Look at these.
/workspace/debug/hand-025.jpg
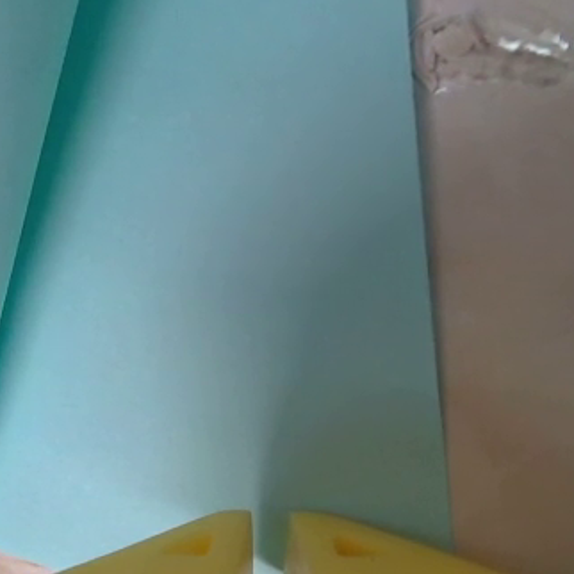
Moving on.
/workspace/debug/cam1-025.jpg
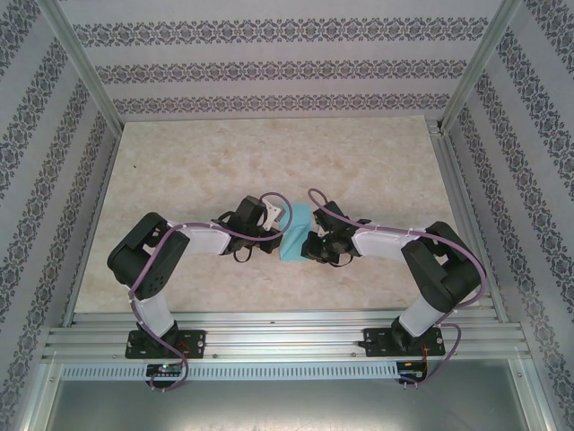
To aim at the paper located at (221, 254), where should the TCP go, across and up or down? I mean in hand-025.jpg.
It needs 1 cm left and 4 cm up.
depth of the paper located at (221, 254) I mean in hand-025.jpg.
That's 8 cm.
